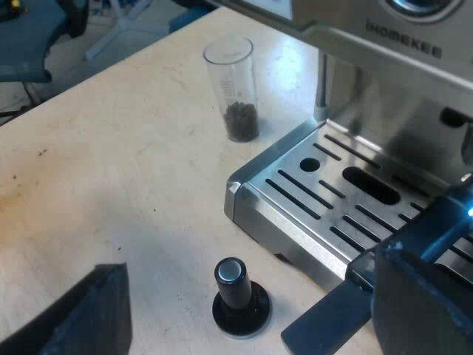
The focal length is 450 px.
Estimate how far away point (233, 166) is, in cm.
51.5
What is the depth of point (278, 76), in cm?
61.7
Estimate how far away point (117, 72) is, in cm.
67.5
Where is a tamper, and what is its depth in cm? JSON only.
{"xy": [239, 295], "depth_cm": 35.5}
